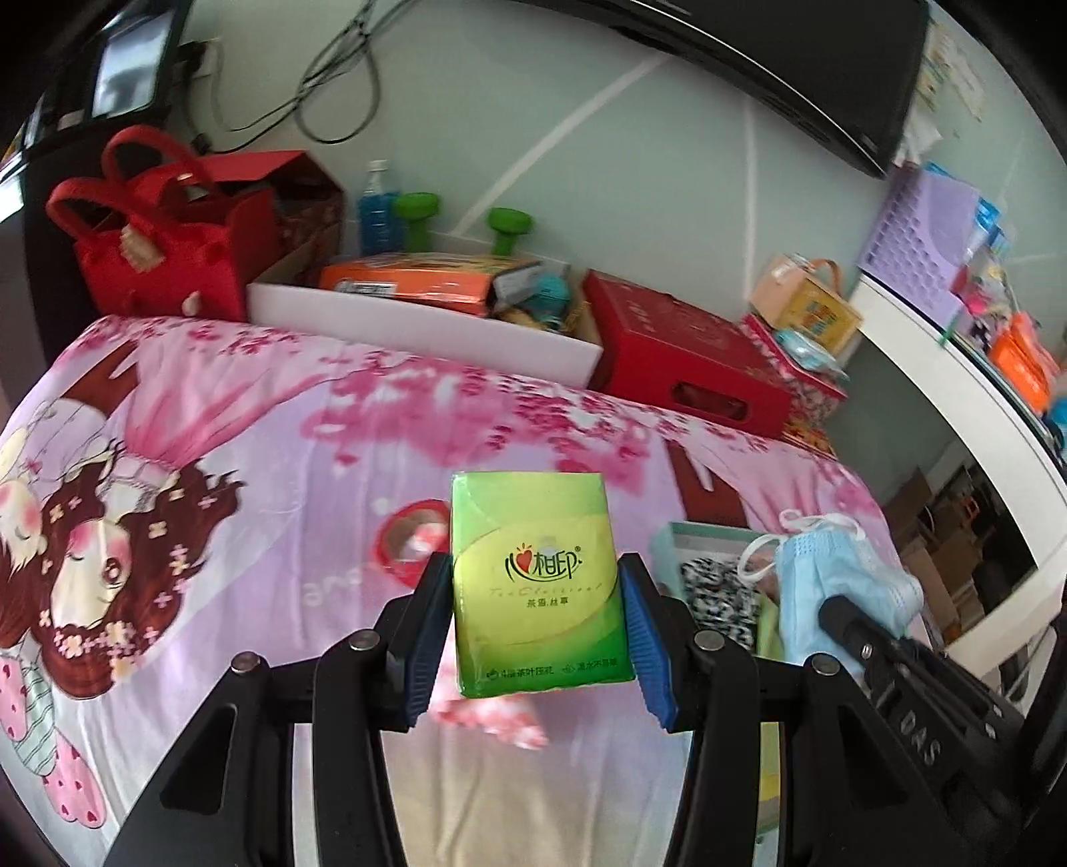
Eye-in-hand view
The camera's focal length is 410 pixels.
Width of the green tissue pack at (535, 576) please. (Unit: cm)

4.4

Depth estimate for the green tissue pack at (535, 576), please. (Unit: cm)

10.3

